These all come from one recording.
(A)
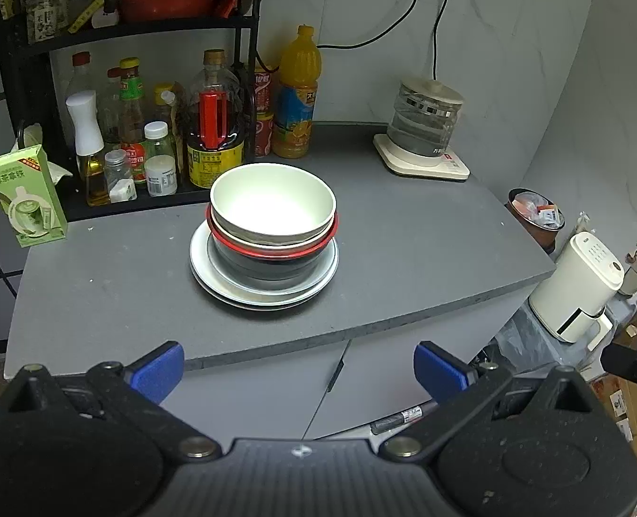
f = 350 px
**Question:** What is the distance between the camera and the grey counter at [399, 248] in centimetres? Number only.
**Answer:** 57.4

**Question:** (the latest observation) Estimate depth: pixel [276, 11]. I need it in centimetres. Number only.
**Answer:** 55.3

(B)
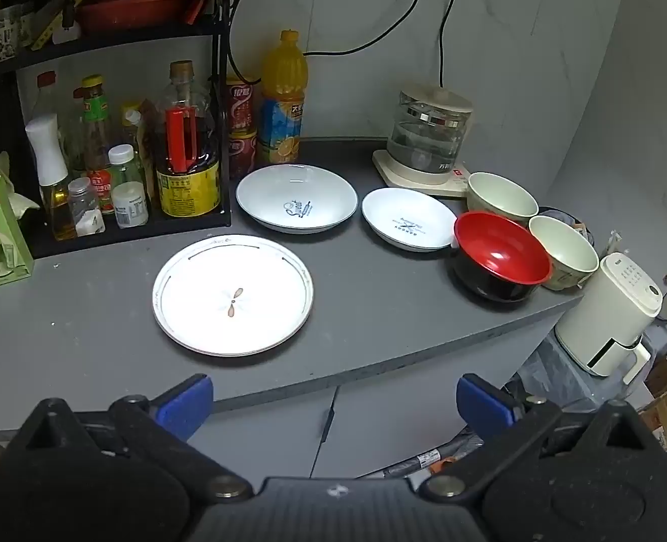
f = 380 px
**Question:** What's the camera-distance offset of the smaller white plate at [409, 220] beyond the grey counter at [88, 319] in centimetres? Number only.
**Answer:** 23.9

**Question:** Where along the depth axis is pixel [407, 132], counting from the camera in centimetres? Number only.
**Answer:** 66.0

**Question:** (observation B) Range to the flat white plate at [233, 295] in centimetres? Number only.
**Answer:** 45.9

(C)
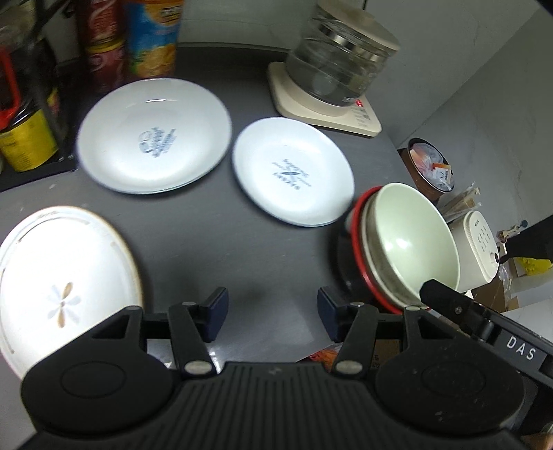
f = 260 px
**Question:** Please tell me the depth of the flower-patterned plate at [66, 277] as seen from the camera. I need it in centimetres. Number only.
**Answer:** 20.0

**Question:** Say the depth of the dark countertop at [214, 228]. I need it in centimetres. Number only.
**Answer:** 28.7

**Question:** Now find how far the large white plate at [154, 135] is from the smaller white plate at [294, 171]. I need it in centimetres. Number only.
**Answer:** 19.8

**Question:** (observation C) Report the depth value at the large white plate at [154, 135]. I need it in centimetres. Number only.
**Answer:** 29.7

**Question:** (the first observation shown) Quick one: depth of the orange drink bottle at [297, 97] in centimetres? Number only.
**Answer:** 61.8

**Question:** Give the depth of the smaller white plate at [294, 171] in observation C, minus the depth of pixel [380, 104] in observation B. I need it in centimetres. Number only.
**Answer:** -39.8

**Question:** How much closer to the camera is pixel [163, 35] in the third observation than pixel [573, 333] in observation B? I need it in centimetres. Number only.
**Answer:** 52.4

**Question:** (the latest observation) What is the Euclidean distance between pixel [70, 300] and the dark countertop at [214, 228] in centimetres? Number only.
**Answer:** 18.4

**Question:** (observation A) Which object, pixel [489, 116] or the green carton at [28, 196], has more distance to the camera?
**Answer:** pixel [489, 116]

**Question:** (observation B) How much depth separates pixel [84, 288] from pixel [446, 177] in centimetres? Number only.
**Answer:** 28.3

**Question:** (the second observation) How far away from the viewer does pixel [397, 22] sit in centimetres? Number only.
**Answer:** 61.5

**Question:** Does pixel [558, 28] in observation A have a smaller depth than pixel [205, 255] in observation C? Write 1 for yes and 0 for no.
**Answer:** 0

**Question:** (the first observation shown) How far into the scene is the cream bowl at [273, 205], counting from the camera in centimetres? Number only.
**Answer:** 45.6

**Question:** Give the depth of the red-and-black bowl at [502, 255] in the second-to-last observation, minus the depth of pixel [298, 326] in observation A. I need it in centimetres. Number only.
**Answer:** 12.4

